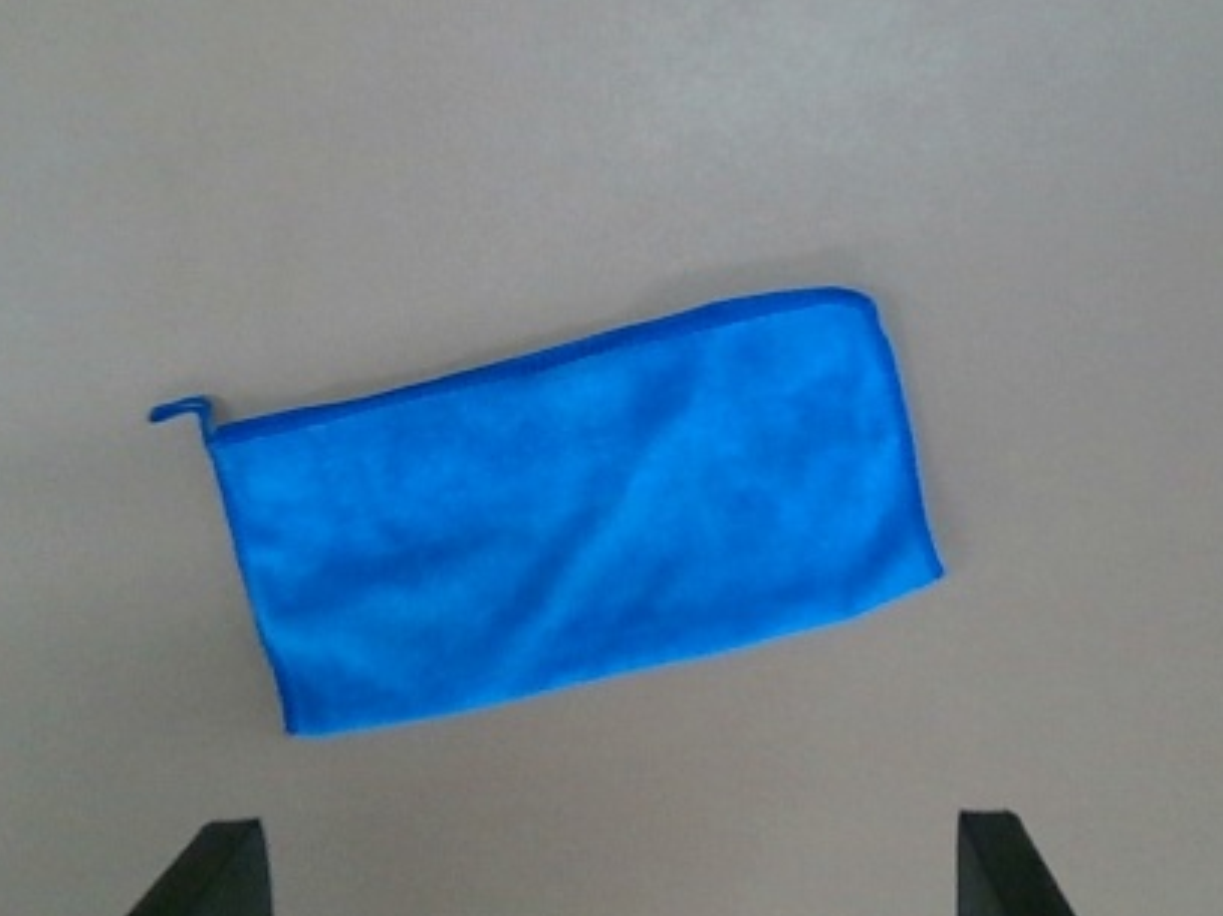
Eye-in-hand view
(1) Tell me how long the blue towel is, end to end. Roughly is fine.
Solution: Roughly 29 centimetres.
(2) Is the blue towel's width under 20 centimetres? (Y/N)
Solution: Y.
